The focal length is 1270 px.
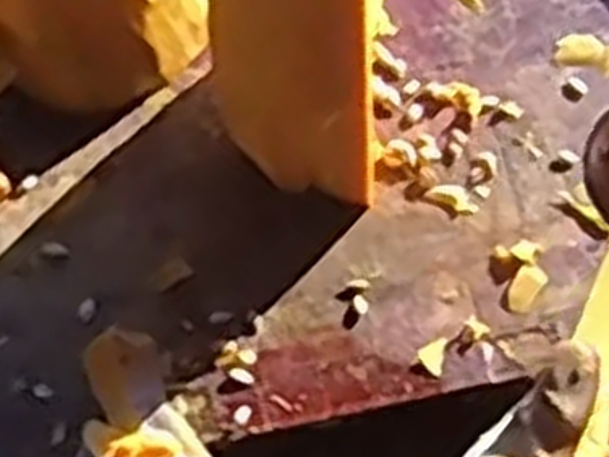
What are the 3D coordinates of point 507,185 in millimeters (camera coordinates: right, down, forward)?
(108, -23, 668)

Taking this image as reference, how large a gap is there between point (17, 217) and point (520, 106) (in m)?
0.270

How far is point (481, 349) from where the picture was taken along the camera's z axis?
61.8 cm

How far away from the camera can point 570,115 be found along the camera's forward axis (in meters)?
0.689

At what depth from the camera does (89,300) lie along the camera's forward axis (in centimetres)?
63.6

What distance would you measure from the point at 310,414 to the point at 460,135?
17.8cm

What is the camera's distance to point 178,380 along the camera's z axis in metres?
0.616

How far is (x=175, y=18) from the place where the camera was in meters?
0.699

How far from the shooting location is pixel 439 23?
2.374 ft

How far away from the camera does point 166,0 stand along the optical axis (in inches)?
27.10

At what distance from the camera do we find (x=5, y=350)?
632mm

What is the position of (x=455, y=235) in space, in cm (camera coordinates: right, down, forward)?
(7.8, 0.4, 65.0)

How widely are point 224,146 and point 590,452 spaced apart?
29.3cm

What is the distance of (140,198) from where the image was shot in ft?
2.208

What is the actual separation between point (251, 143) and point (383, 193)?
0.071m

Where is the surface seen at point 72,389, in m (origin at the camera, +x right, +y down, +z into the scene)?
(-0.107, 0.075, 0.614)
